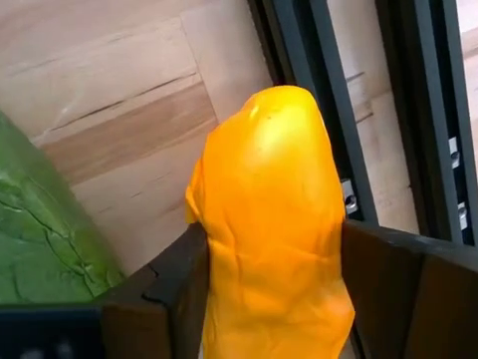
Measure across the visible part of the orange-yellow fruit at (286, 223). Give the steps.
Physical size: about 4.1 cm
Endpoints: (206, 232), (342, 218)
Size in the image = sqrt((342 - 206)^2 + (232 - 218)^2) = 137 px
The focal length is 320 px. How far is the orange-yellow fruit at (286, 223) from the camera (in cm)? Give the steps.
Depth = focal length * physical size / size in the image = 320 * 4.1 / 137 = 9.6 cm
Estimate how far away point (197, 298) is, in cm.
8.3
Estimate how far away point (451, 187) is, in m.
0.151
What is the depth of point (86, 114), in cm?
11.7
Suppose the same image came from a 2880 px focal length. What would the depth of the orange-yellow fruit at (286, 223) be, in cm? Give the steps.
Depth = focal length * physical size / size in the image = 2880 * 4.1 / 137 = 86.2 cm
